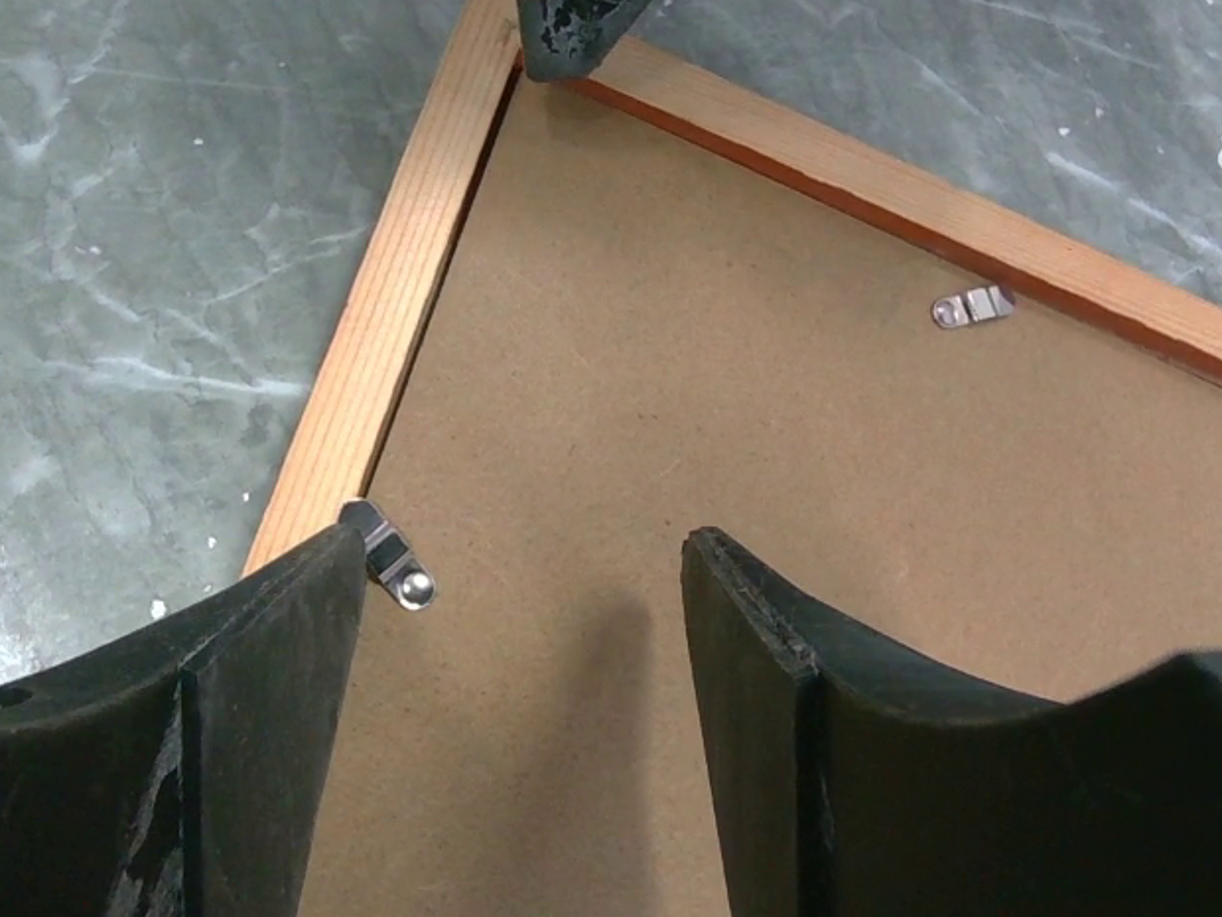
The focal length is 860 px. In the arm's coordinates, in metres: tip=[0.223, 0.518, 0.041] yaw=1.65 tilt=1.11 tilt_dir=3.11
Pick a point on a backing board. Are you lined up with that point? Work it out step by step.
Backing board: pixel (1041, 503)
Spot straight below the gripper: (507, 555)
Error right in the picture ~ 0.126 m
Error up in the picture ~ 0.015 m
Picture right, in the arm's axes = (cos(yaw), sin(yaw)) = (cos(1.65), sin(1.65)) = (-0.079, 0.997)
Picture up, in the arm's axes = (-sin(yaw), cos(yaw)) = (-0.997, -0.079)
Move = error right * picture right + error up * picture up = 0.126 * (-0.079, 0.997) + 0.015 * (-0.997, -0.079) = (-0.025, 0.124) m
New position = tip + move = (0.223, 0.518) + (-0.025, 0.124) = (0.198, 0.642) m
Distance to move = sqrt((-0.025)**2 + 0.124**2) = 0.126 m
Lined up (within 0.02 m)? 0.126 >= 0.02, so no
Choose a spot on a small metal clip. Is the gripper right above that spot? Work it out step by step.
Small metal clip: pixel (397, 572)
Spot straight below the gripper: (507, 555)
Error right in the picture ~ -0.020 m
Error up in the picture ~ -0.003 m
Picture right, in the arm's axes = (cos(yaw), sin(yaw)) = (cos(1.65), sin(1.65)) = (-0.079, 0.997)
Picture up, in the arm's axes = (-sin(yaw), cos(yaw)) = (-0.997, -0.079)
Move = error right * picture right + error up * picture up = -0.020 * (-0.079, 0.997) + (-0.003) * (-0.997, -0.079) = (0.005, -0.020) m
New position = tip + move = (0.223, 0.518) + (0.005, -0.020) = (0.228, 0.498) m
Distance to move = sqrt(0.005**2 + (-0.020)**2) = 0.021 m
Lined up (within 0.02 m)? 0.021 >= 0.02, so no
